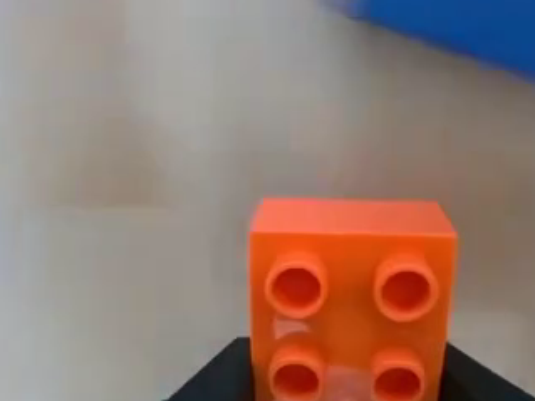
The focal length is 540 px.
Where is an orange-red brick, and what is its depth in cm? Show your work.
Position in the image: (353, 366)
Edge pixels: (253, 373), (439, 378)
Span in pixels = √((439 − 253)² + (378 − 373)²) = 186 px
Real span ≈ 3.0 cm
Depth = focal length × real span / span in pixels = 540 × 3.0 / 186 = 8.7 cm
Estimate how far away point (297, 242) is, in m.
0.08
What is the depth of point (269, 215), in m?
0.09
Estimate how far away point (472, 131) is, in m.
0.11
